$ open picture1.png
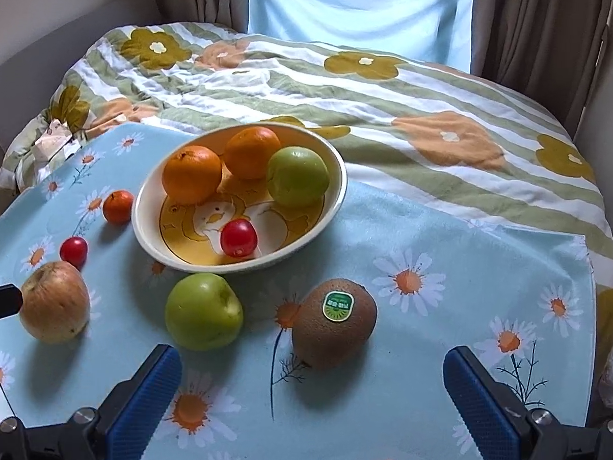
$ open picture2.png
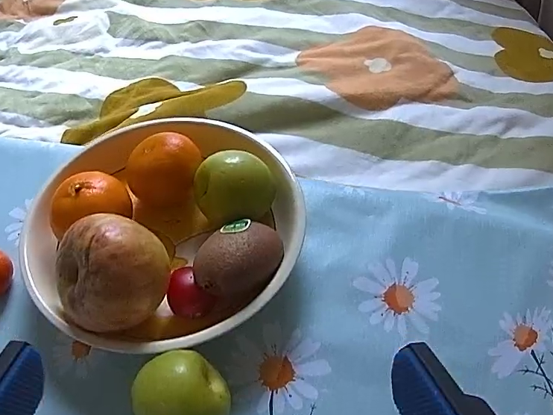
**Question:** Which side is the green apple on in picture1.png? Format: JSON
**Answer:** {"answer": "left"}

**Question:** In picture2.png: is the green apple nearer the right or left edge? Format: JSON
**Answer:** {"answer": "left"}

